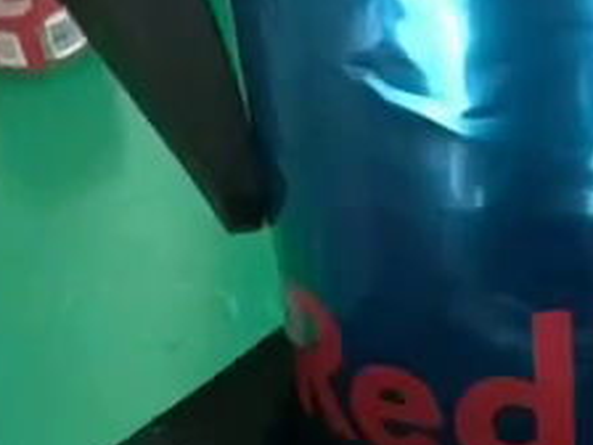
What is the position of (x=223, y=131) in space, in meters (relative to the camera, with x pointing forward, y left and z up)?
(0.084, 0.006, 0.009)

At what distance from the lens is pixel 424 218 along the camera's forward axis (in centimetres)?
6.6

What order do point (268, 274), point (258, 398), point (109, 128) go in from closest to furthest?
point (258, 398)
point (268, 274)
point (109, 128)

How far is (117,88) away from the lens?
1.467ft

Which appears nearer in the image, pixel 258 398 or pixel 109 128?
pixel 258 398

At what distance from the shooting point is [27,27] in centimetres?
42.3

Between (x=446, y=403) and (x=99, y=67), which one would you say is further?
(x=99, y=67)

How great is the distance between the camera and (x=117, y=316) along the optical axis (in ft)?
1.225

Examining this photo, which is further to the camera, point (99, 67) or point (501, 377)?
point (99, 67)

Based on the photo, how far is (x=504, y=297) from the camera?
66 millimetres

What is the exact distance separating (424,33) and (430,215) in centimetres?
1.4

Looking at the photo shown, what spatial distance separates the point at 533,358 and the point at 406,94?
23 millimetres

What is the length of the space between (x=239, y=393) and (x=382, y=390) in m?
0.016

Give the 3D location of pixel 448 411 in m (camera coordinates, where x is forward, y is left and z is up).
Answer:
(0.071, -0.013, -0.016)

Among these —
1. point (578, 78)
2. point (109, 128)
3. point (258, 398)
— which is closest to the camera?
point (578, 78)

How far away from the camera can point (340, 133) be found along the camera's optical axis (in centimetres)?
6.9

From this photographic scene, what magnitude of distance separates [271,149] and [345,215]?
0.035 ft

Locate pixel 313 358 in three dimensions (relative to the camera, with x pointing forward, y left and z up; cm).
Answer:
(7.9, -0.2, -1.2)

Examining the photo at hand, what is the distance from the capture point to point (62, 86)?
1.469 ft

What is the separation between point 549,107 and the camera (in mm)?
61

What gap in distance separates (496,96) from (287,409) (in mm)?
37

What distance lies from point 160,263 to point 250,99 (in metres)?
0.314

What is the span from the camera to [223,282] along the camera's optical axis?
1.255 feet
